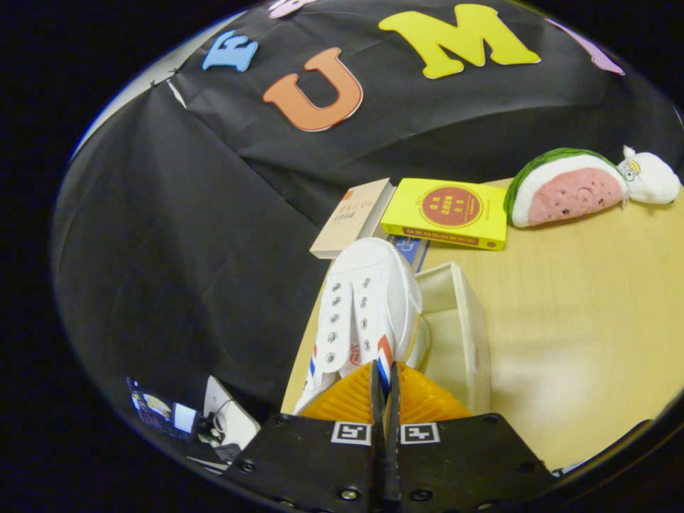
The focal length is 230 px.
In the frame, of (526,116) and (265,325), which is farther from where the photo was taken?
(265,325)

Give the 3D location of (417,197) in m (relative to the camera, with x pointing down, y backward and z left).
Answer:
(-0.163, -0.505, -0.173)

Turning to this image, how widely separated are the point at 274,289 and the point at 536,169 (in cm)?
100.2

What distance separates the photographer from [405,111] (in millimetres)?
532

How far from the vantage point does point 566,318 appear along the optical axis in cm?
21.8

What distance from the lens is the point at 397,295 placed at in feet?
0.500

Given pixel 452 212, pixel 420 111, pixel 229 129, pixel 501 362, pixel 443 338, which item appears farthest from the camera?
pixel 229 129

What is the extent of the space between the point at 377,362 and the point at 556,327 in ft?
1.074

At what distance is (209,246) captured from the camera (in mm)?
796

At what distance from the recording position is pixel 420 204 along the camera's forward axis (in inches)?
19.27

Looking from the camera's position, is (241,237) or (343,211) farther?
(241,237)

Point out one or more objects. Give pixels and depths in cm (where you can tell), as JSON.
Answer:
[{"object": "watermelon plush", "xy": [565, 187], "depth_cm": 24.7}, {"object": "yellow book", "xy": [447, 211], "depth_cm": 44.8}, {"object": "tan book", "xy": [352, 217], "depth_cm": 59.6}, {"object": "small white plush", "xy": [650, 179]}, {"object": "white canvas shoe", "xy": [365, 306], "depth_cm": 16.0}, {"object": "wooden table", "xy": [607, 306]}]

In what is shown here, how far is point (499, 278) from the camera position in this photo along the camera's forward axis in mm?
358

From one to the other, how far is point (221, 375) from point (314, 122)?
120.6 centimetres

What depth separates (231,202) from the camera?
83.7 centimetres

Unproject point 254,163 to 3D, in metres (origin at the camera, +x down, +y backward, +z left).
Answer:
(-0.449, -0.863, 0.403)

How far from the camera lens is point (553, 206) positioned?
0.284 meters

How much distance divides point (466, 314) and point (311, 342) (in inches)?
18.61
